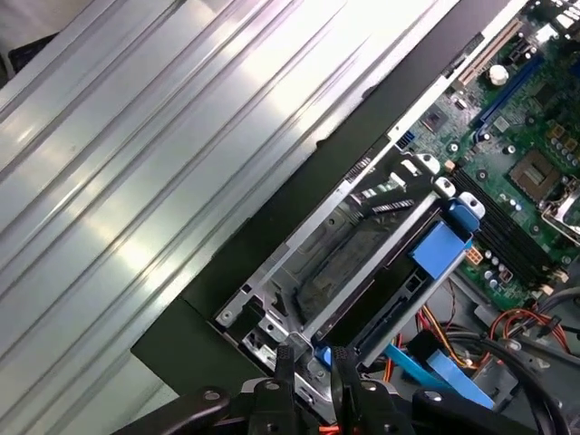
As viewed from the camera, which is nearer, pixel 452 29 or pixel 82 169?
pixel 452 29

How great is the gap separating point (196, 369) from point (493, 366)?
10.00 inches

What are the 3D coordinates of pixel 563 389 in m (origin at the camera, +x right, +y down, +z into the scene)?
(0.202, 0.124, 0.262)

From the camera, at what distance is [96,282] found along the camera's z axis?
33.6 cm

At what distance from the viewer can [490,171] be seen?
34.3cm

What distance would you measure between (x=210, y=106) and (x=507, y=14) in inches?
9.78

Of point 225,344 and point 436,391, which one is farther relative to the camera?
point 225,344

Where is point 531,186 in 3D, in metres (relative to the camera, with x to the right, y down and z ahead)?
(0.234, -0.035, 0.344)

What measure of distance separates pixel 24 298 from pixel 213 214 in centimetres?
19.2

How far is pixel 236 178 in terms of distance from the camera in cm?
34.7

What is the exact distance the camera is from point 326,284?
0.27 meters

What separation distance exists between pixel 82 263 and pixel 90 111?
0.474 ft

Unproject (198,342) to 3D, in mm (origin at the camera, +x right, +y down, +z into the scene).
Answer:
(-44, 57, 169)

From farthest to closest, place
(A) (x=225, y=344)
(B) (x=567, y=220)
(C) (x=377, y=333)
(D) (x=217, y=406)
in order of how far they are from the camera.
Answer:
(B) (x=567, y=220)
(C) (x=377, y=333)
(A) (x=225, y=344)
(D) (x=217, y=406)

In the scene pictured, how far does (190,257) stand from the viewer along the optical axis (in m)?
0.34

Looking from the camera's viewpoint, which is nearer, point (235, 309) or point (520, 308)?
point (235, 309)

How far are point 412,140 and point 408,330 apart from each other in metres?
0.18

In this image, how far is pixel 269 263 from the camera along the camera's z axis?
0.18 meters

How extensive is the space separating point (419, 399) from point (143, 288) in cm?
29.3

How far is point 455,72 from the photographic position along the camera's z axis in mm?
188

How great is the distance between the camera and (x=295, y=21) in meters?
0.35

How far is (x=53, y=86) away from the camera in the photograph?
1.096 ft

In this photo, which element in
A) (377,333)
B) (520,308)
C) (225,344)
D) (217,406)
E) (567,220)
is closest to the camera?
(217,406)
